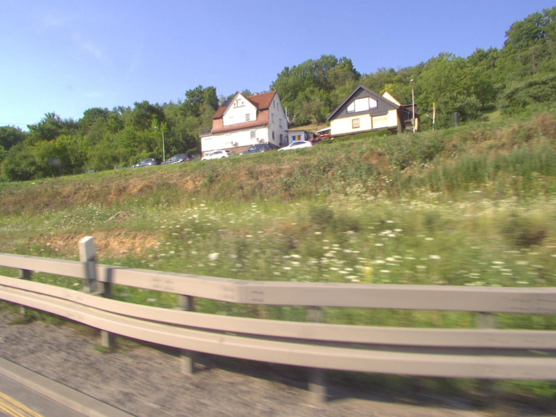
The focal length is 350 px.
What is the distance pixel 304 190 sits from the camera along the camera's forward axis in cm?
2258

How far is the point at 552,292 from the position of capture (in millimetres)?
5445

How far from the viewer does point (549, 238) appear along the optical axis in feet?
23.3

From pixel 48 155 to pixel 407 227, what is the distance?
7401cm

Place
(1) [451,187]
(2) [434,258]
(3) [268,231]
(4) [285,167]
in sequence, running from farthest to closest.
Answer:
(4) [285,167] > (1) [451,187] > (3) [268,231] > (2) [434,258]

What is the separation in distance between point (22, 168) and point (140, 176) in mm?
42422

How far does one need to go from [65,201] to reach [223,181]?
18505mm

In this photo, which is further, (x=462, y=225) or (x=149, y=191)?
(x=149, y=191)

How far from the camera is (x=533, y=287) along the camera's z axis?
5.05 meters

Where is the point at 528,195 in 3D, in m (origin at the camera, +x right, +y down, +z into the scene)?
(10.77, -0.52, 15.31)

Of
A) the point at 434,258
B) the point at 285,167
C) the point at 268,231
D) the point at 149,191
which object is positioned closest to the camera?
the point at 434,258

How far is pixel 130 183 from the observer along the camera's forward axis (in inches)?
1394

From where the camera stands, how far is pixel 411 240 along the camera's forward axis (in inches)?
287

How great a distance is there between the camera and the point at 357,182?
21191mm

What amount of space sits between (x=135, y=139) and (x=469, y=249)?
7572 centimetres

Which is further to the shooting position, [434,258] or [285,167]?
[285,167]

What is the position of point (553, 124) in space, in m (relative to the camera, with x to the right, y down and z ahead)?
(14.98, -4.37, 19.45)

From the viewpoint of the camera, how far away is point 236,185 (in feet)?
80.1

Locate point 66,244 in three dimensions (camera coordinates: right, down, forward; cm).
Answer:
(-879, 145, 1455)

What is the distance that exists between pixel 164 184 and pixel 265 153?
10194mm

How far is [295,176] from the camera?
25.7 m

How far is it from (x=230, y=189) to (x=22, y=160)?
58.7 meters

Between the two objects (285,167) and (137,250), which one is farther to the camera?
(285,167)
